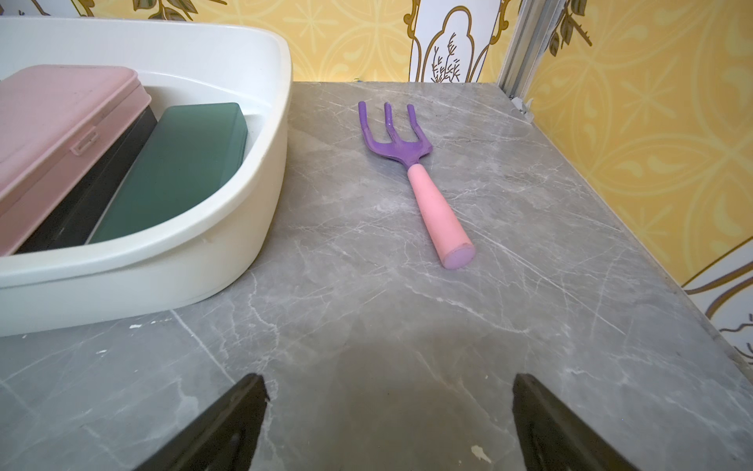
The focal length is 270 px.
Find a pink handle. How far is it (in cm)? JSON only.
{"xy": [453, 246], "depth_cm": 19.1}
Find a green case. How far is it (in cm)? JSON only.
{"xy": [189, 159], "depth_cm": 21.7}
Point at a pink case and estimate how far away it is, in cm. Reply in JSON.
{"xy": [69, 108], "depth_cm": 19.7}
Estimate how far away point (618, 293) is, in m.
0.20
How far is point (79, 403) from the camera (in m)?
0.14
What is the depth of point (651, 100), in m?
0.28
